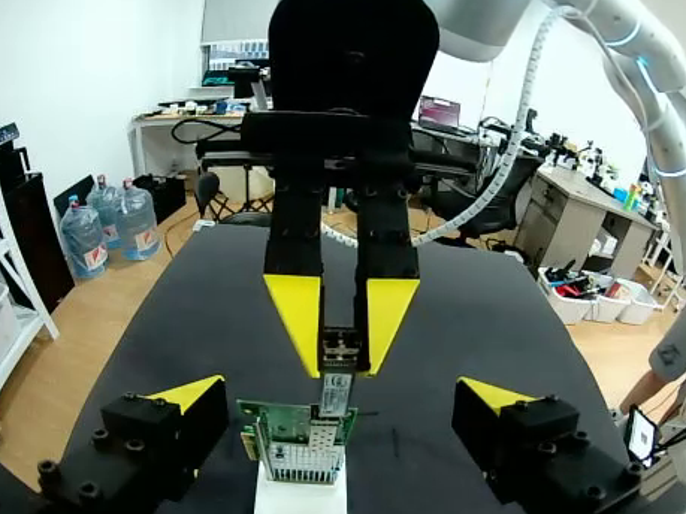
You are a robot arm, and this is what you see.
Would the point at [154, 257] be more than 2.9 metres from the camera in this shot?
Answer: Nope.
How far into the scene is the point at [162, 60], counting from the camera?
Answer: 208.7 centimetres.
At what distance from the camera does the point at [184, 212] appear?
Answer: 225.6 centimetres.
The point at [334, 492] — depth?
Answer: 21.9 centimetres.
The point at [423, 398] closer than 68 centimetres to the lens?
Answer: Yep.
